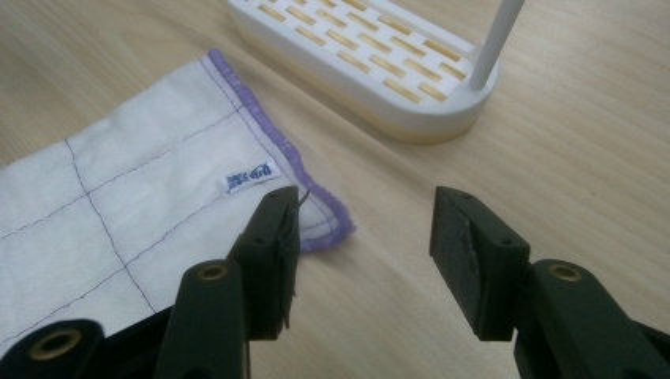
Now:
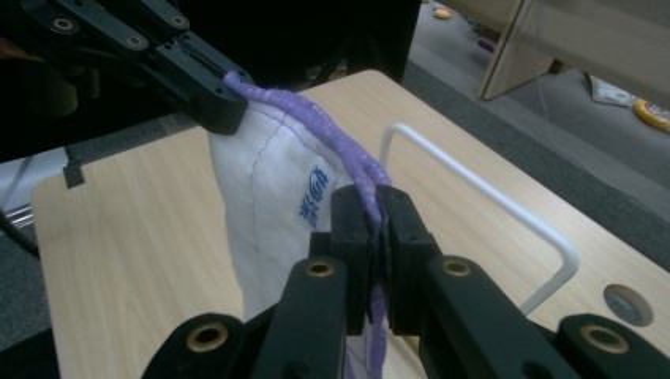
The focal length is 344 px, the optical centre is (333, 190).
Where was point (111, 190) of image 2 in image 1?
out of view
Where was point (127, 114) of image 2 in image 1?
out of view
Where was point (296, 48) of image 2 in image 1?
out of view
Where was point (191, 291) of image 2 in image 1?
out of view
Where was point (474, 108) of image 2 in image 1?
out of view
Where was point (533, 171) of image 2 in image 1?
out of view
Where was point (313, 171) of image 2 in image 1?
moved
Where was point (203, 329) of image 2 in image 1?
on the gripper
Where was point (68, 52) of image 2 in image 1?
moved
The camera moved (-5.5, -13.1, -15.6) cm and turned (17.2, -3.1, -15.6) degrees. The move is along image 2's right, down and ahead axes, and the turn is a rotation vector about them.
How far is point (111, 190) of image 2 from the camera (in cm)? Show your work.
In image 1: out of view, so can't triangulate
Depth by eye ≈ 44.6 cm
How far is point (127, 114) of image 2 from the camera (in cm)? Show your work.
In image 1: out of view, so can't triangulate
Depth by eye ≈ 122.2 cm
